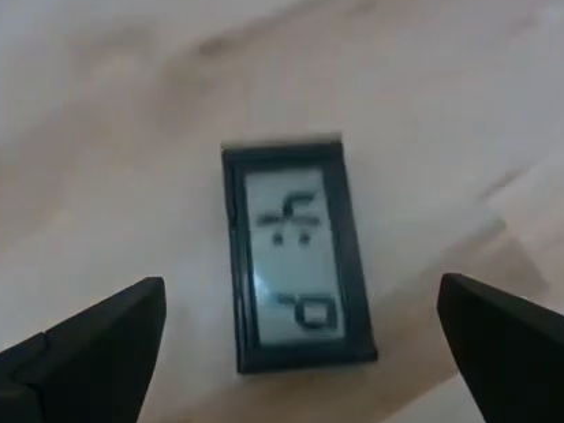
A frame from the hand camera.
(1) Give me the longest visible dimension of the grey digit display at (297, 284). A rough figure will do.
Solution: 2 inches, roughly.
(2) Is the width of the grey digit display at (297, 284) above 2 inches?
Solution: No.
